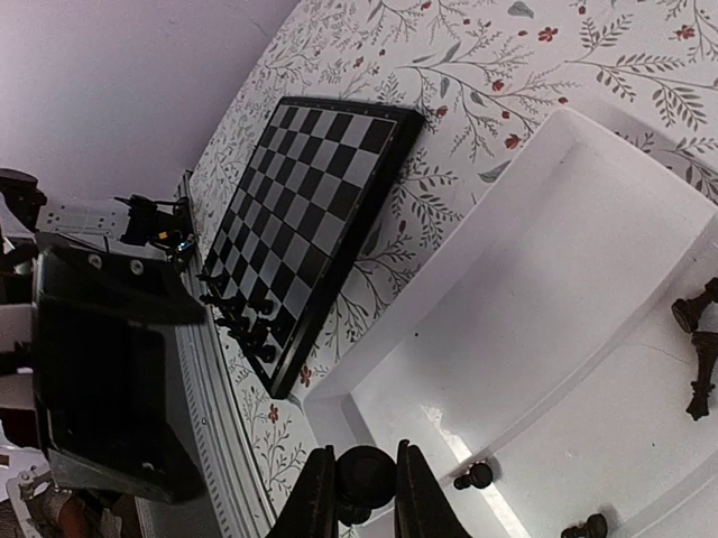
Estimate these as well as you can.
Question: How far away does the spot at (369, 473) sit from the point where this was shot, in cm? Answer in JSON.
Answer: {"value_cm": 8.1}

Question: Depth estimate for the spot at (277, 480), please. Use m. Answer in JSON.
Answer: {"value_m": 0.322}

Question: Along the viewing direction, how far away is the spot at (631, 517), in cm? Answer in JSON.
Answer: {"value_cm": 12.6}

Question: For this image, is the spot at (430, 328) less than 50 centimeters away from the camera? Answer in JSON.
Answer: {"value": true}

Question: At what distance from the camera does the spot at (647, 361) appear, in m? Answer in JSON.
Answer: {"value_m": 0.147}

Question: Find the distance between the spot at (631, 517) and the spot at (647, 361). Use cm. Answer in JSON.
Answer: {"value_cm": 8.0}

